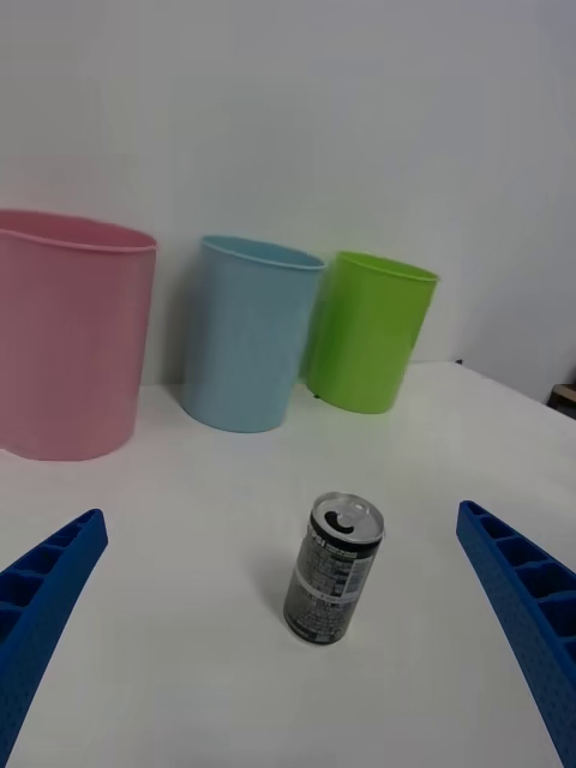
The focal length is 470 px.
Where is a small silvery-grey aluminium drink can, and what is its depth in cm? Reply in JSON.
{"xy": [341, 543], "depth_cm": 31.2}
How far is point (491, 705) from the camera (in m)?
0.33
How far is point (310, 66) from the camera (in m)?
0.60
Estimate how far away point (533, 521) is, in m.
0.56
